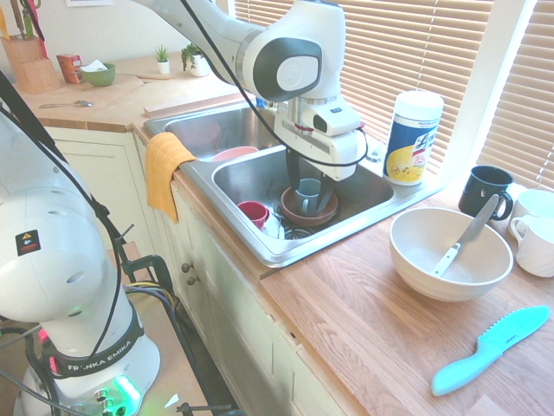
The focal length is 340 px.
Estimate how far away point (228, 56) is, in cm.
49.0
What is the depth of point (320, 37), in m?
0.472
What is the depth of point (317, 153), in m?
0.587
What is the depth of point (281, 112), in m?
0.638
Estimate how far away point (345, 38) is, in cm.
50.1
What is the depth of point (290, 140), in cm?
64.6
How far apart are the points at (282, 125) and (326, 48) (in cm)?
19.0
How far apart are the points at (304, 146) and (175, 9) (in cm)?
29.2
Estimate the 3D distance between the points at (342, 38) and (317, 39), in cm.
4.6
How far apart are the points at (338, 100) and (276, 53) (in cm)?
15.2
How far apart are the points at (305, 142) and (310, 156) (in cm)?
2.6
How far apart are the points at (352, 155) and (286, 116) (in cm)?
15.9
